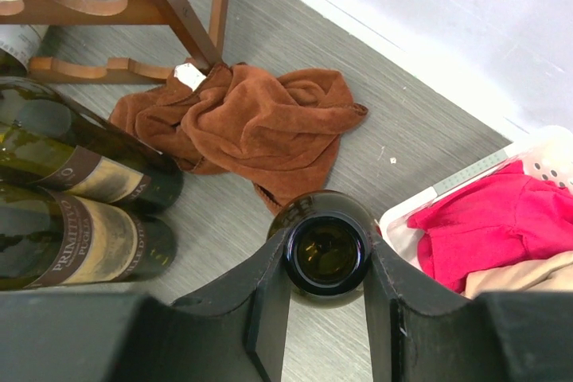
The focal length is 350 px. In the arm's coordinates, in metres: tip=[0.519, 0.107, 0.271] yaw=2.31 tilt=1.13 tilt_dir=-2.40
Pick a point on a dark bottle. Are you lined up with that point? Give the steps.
Dark bottle: at (331, 223)
Where the gripper would land, going straight down: (326, 236)
Error right in the picture ≈ 0.002 m
Error up in the picture ≈ 0.002 m
Picture right, in the arm's axes = (cos(yaw), sin(yaw)) = (cos(2.31), sin(2.31)) = (-0.674, 0.739)
Picture up, in the arm's axes = (-sin(yaw), cos(yaw)) = (-0.739, -0.674)
Move = error right × picture right + error up × picture up = 0.002 × (-0.674, 0.739) + 0.002 × (-0.739, -0.674) = (-0.003, 0.000) m
Goal = tip + move = (0.519, 0.107) + (-0.003, 0.000) = (0.516, 0.107) m
Length of the move = √((-0.003)² + 0.000²) = 0.003 m
Lined up (within 0.02 m)? 0.003 < 0.02, so yes
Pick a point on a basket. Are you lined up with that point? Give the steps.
Basket: at (551, 154)
Where the gripper would land, going straight down: (326, 236)
Error right in the picture ≈ 0.224 m
Error up in the picture ≈ 0.105 m
Picture right, in the arm's axes = (cos(yaw), sin(yaw)) = (cos(2.31), sin(2.31)) = (-0.674, 0.739)
Picture up, in the arm's axes = (-sin(yaw), cos(yaw)) = (-0.739, -0.674)
Move = error right × picture right + error up × picture up = 0.224 × (-0.674, 0.739) + 0.105 × (-0.739, -0.674) = (-0.229, 0.095) m
Goal = tip + move = (0.519, 0.107) + (-0.229, 0.095) = (0.290, 0.202) m
Length of the move = √((-0.229)² + 0.095²) = 0.248 m
Lined up (within 0.02 m)? 0.248 ≥ 0.02, so no
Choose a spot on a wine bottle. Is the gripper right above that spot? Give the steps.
Wine bottle: at (68, 154)
Where the gripper would land, going straight down: (326, 236)
Error right in the picture ≈ -0.187 m
Error up in the picture ≈ 0.070 m
Picture right, in the arm's axes = (cos(yaw), sin(yaw)) = (cos(2.31), sin(2.31)) = (-0.674, 0.739)
Picture up, in the arm's axes = (-sin(yaw), cos(yaw)) = (-0.739, -0.674)
Move = error right × picture right + error up × picture up = -0.187 × (-0.674, 0.739) + 0.070 × (-0.739, -0.674) = (0.074, -0.185) m
Goal = tip + move = (0.519, 0.107) + (0.074, -0.185) = (0.593, -0.078) m
Length of the move = √(0.074² + (-0.185)²) = 0.199 m
Lined up (within 0.02 m)? 0.199 ≥ 0.02, so no
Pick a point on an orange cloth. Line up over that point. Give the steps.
Orange cloth: at (256, 126)
Where the gripper would land, going straight down: (326, 236)
Error right in the picture ≈ -0.077 m
Error up in the picture ≈ 0.145 m
Picture right, in the arm's axes = (cos(yaw), sin(yaw)) = (cos(2.31), sin(2.31)) = (-0.674, 0.739)
Picture up, in the arm's axes = (-sin(yaw), cos(yaw)) = (-0.739, -0.674)
Move = error right × picture right + error up × picture up = -0.077 × (-0.674, 0.739) + 0.145 × (-0.739, -0.674) = (-0.055, -0.155) m
Goal = tip + move = (0.519, 0.107) + (-0.055, -0.155) = (0.464, -0.048) m
Length of the move = √((-0.055)² + (-0.155)²) = 0.164 m
Lined up already (within 0.02 m)? 0.164 ≥ 0.02, so no
